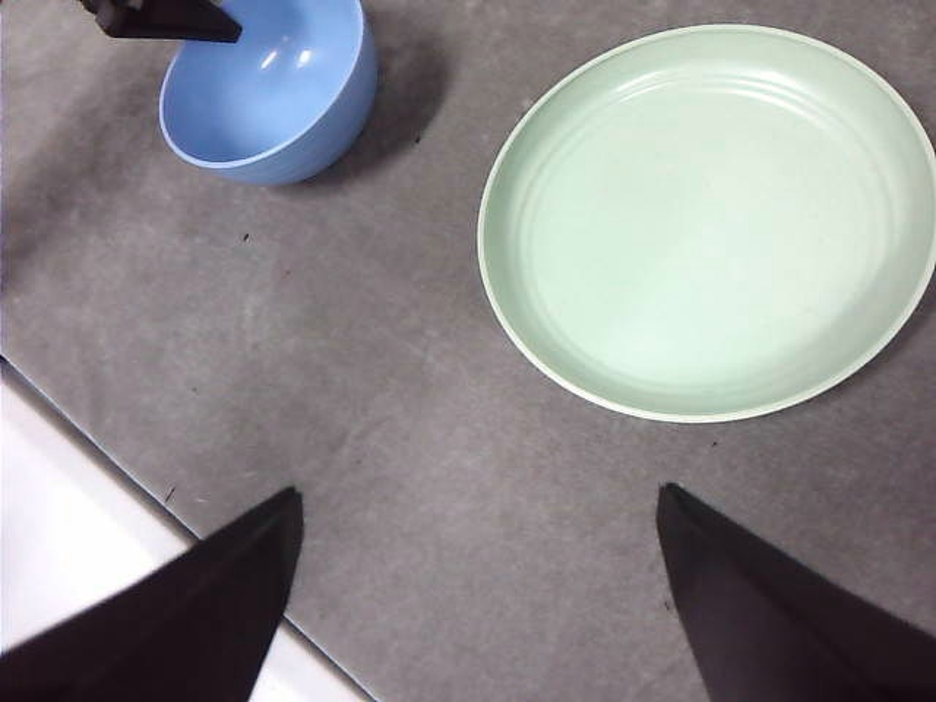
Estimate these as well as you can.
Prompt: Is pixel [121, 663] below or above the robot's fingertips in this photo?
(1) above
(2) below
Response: 2

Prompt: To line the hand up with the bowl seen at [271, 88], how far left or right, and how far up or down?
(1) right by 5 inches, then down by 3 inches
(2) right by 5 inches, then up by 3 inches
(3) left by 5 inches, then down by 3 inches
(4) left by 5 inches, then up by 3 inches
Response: 4

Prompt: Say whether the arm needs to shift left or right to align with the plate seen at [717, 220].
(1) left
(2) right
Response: 2

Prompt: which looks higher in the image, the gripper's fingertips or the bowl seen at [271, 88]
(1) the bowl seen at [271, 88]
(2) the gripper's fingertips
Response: 1

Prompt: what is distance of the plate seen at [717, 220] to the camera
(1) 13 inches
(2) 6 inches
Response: 1

